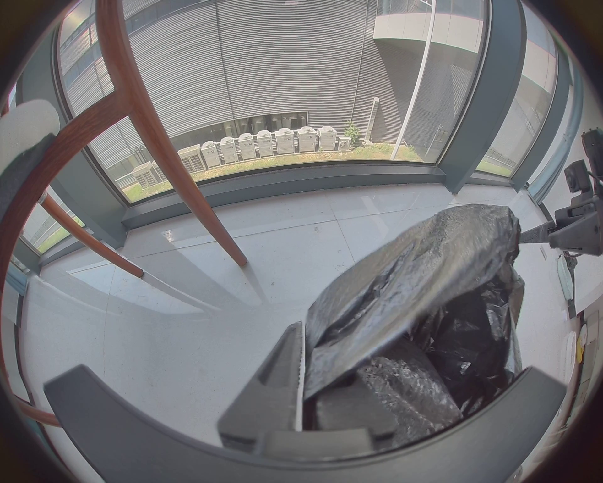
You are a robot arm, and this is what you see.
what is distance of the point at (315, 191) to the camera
55.0 centimetres
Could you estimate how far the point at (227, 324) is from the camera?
32.1 centimetres
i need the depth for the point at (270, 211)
49.6 centimetres
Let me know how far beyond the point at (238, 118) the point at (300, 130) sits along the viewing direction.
7.2 centimetres
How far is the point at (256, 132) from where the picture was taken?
42.8 centimetres
